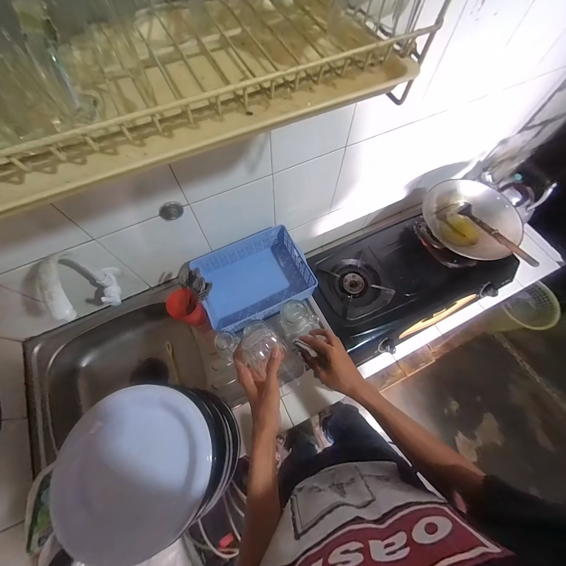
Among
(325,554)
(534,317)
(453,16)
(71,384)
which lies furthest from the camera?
(534,317)

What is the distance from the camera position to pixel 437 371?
1424 mm

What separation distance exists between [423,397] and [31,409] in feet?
5.25

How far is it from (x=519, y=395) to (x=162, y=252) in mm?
1913

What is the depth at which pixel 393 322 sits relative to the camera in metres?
0.82

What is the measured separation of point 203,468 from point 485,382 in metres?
1.66

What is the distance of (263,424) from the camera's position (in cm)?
36.4

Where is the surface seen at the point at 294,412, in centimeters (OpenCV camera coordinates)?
(2.7, 30.6, 60.3)

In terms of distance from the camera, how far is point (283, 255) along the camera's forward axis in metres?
0.77

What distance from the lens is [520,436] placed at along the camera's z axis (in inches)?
52.88

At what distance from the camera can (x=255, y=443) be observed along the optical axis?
0.36 m

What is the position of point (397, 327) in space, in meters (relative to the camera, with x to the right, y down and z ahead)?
(0.365, 0.143, 0.816)

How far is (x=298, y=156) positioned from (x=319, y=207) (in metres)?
0.21

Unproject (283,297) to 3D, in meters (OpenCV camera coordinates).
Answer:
(0.003, 0.042, 0.721)

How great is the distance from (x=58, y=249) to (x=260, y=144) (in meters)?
0.44

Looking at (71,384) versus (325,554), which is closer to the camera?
(325,554)

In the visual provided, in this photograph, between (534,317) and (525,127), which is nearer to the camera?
(525,127)

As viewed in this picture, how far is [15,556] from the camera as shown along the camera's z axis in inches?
18.67

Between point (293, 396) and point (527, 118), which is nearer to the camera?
point (293, 396)

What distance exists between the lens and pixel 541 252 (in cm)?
107.0

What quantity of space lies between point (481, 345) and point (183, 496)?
1.70m

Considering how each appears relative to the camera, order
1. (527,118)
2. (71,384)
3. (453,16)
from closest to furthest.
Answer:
(453,16), (71,384), (527,118)

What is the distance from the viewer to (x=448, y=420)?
1356 millimetres
